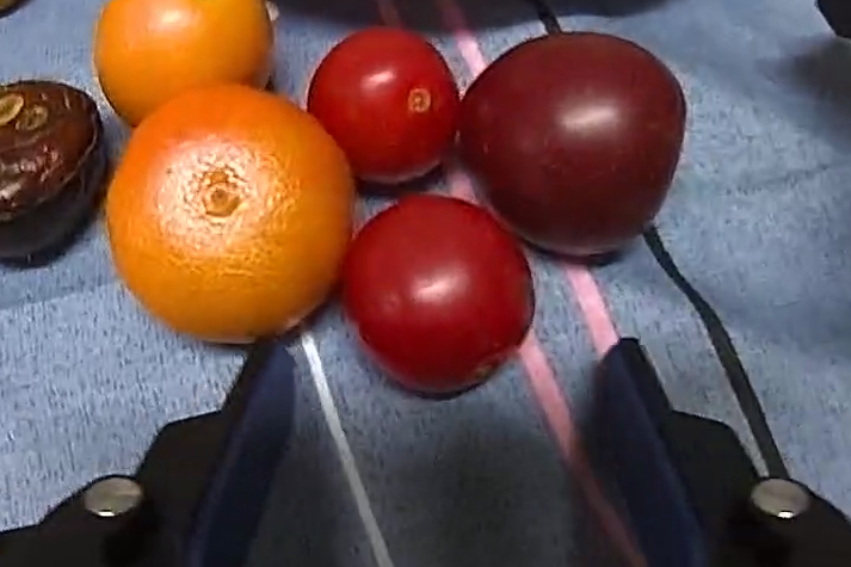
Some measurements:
If sunlight bounced off a mirror at the red tomato located at (x=438, y=287) and landed on the dark brown fruit located at (x=13, y=168), which way in the frame would the reflected light travel, left or right?
left
After rotating this photo by 180 degrees, is the red tomato located at (x=438, y=287) to the right or left of the dark brown fruit located at (x=13, y=168)?
left
